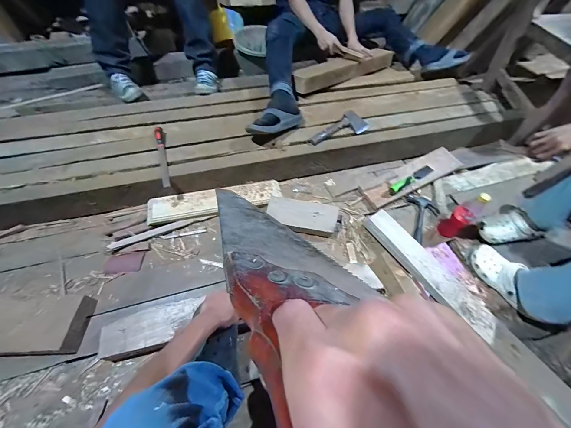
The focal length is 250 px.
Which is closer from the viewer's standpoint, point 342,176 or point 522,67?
point 342,176

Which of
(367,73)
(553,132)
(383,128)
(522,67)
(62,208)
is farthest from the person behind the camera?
(522,67)

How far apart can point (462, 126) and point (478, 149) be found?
177 millimetres

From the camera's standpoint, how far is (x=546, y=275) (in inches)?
26.37

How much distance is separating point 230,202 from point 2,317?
0.74 metres

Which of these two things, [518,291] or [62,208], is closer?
[518,291]

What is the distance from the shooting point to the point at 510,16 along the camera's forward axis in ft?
4.00

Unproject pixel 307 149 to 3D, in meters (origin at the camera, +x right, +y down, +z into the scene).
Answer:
(0.085, -0.252, 0.962)

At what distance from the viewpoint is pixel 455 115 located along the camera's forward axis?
3.475 ft

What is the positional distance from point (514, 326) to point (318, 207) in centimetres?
69.0

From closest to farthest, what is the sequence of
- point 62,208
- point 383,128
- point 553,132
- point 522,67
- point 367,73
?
point 553,132, point 62,208, point 383,128, point 367,73, point 522,67

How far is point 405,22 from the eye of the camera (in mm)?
1450

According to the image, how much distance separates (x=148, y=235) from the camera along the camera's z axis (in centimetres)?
84.7

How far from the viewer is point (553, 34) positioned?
3.394ft

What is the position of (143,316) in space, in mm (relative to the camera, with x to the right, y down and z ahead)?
(-388, 280, 677)

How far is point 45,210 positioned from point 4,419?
0.58 m

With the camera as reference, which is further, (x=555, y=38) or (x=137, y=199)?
(x=555, y=38)

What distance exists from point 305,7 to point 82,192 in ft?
4.31

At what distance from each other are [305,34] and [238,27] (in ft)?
1.22

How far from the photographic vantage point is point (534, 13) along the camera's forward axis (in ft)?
3.65

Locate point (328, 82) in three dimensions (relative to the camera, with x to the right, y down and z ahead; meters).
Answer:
(0.197, -0.606, 1.145)

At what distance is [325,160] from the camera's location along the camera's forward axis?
99.8cm

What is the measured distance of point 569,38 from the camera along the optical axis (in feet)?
3.29
